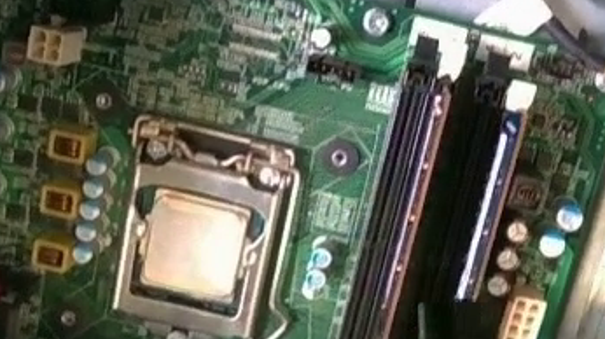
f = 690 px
Operator: The CPU socket width (meters)?
Robot: 0.051
Operator: How far is it from the CPU socket at (208, 224) over to the green motherboard at (161, 163) (meters)?
Robot: 0.024
